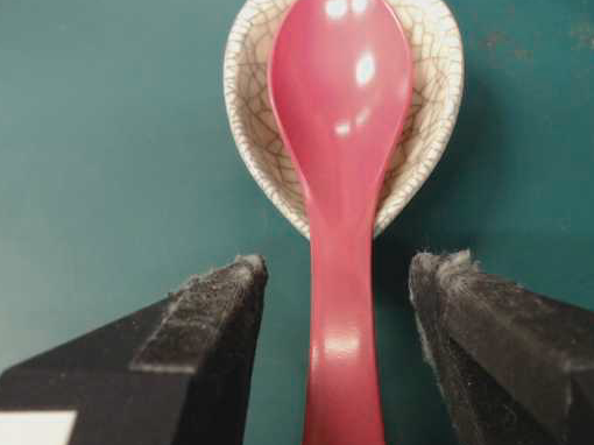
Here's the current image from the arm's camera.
What is the true 3D distance from the spot at (62, 27) to the spot at (446, 35)?
Options: 123 millimeters | 212 millimeters
=> 123 millimeters
Report the depth value at the spot at (209, 42).
Options: 455 millimeters | 239 millimeters | 865 millimeters | 126 millimeters
=> 239 millimeters
From where this photo was taken, how far away is the spot at (474, 117)?
Options: 134 millimeters | 222 millimeters
=> 222 millimeters
